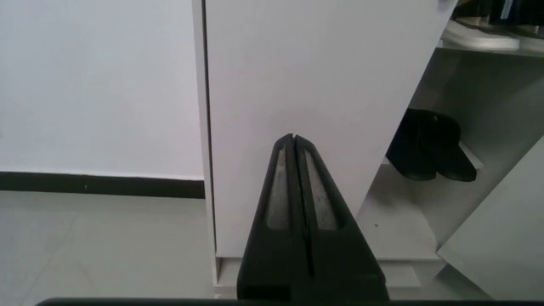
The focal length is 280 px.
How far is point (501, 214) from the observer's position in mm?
476

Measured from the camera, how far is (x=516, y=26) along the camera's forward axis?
341 mm

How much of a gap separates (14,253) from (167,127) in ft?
1.604

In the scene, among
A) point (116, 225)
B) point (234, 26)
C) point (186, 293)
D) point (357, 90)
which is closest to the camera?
point (234, 26)

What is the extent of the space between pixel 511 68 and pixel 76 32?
817 mm

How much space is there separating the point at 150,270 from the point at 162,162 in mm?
278

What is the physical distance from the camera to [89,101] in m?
0.644

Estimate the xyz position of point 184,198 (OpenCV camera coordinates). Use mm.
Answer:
(-259, 128, 845)

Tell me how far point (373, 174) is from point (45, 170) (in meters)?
0.861

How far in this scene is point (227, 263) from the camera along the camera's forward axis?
2.251 ft

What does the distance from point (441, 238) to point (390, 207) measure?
129 millimetres

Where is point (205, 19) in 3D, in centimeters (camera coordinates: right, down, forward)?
(-6.1, -12.9, 26.0)

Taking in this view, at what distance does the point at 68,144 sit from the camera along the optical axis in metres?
0.720

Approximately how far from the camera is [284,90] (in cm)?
31.4

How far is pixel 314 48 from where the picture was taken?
286mm

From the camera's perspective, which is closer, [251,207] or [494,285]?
[251,207]

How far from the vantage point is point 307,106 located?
1.085 feet

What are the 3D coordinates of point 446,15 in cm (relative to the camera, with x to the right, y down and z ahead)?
(17.7, -14.1, 27.3)

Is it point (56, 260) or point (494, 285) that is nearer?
point (494, 285)

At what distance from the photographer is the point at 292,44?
0.281 m

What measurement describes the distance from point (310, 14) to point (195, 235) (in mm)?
651

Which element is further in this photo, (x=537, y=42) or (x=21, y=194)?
(x=21, y=194)

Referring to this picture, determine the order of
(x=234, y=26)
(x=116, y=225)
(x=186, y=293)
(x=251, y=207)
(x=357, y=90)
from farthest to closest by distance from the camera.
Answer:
(x=116, y=225) > (x=186, y=293) > (x=251, y=207) > (x=357, y=90) > (x=234, y=26)
